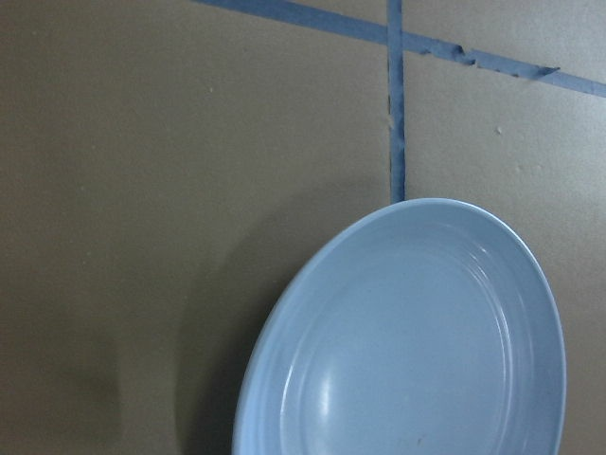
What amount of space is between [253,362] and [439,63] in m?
0.186

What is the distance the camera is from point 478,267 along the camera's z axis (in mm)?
242

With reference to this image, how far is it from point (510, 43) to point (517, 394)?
21.2cm

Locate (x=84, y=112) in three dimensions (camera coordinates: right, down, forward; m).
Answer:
(-0.078, -0.042, 0.158)

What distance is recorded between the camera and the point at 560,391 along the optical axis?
25.2cm

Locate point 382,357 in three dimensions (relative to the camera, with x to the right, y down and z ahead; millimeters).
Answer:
(38, 62, 214)

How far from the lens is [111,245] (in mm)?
161

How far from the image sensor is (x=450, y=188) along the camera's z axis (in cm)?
24.5

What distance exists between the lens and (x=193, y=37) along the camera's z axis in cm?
17.7

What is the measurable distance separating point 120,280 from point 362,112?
0.134 m

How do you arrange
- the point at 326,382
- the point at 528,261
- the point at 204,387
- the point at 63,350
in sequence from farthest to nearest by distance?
the point at 528,261 → the point at 326,382 → the point at 204,387 → the point at 63,350

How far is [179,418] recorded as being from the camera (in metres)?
0.172

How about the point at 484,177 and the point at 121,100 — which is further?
the point at 484,177

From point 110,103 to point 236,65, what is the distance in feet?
0.177

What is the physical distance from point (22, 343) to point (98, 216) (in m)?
0.049

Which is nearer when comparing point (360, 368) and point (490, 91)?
point (360, 368)

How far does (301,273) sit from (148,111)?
0.280ft

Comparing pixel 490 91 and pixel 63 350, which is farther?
pixel 490 91

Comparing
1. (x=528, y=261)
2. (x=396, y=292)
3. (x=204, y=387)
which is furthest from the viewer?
(x=528, y=261)

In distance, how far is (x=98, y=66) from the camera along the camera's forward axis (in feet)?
0.524

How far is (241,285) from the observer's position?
18.5 cm

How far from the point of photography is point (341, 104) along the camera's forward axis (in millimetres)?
210

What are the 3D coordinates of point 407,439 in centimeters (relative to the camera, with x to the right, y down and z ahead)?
(5.2, 10.5, 22.0)
